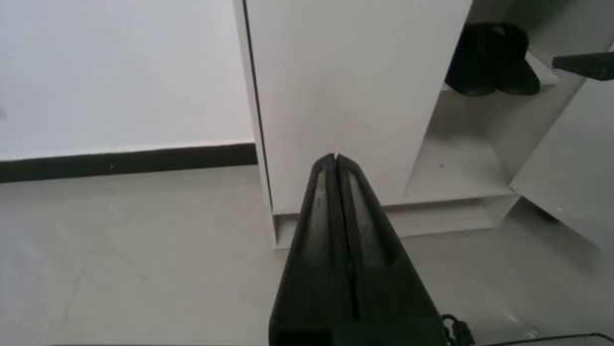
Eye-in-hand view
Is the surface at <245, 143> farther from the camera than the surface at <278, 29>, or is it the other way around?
the surface at <245, 143>
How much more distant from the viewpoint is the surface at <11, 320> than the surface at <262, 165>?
10.9 centimeters
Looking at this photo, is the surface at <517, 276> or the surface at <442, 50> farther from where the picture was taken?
the surface at <517, 276>
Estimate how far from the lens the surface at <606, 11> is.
40.5 centimeters
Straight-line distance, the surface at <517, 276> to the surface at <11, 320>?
93.4 centimeters
